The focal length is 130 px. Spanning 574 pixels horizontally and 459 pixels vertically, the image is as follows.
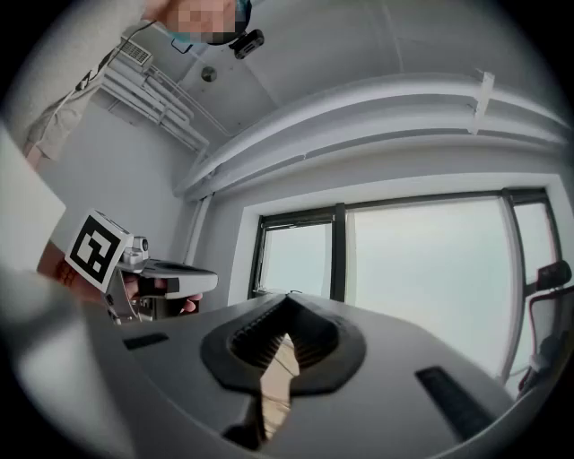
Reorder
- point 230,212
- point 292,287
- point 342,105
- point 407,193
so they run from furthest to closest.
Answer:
1. point 230,212
2. point 292,287
3. point 407,193
4. point 342,105

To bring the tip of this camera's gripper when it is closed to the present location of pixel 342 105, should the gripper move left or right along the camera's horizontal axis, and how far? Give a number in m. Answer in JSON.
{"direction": "right", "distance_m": 0.281}

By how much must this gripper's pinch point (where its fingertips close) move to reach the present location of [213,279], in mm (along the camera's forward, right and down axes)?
(58, -93, 19)

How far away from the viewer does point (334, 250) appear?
3.409 ft

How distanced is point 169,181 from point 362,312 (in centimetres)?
232.0

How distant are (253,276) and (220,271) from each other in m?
0.353

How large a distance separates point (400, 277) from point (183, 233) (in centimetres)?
249.5

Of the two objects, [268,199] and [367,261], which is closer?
[367,261]

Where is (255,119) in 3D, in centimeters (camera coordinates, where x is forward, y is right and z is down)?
(183.0, -51.7, -174.3)

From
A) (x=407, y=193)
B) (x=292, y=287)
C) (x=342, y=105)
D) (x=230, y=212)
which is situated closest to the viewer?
(x=342, y=105)

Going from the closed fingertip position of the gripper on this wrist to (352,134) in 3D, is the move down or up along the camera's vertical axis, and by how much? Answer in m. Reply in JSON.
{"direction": "up", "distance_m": 0.593}

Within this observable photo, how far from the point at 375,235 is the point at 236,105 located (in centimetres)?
248.7

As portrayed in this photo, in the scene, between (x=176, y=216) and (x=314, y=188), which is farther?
(x=176, y=216)

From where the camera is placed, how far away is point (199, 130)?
5.598 ft

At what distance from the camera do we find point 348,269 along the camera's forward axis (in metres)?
0.991

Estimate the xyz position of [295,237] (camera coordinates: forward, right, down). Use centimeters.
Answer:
(135.5, 8.7, 10.7)

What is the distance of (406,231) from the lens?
867 mm

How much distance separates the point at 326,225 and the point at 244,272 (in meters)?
0.936

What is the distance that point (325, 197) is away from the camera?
105.0cm

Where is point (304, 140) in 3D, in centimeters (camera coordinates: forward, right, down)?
(74.4, 10.8, -53.1)

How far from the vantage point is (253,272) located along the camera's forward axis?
4.554 feet

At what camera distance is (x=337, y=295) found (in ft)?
3.000

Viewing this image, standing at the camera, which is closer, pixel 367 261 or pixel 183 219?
pixel 367 261

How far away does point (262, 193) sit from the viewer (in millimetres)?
1285

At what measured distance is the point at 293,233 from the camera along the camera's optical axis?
137.7 cm

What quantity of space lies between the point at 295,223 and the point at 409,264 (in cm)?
105.6

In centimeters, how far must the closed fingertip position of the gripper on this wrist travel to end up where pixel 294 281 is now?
123.2
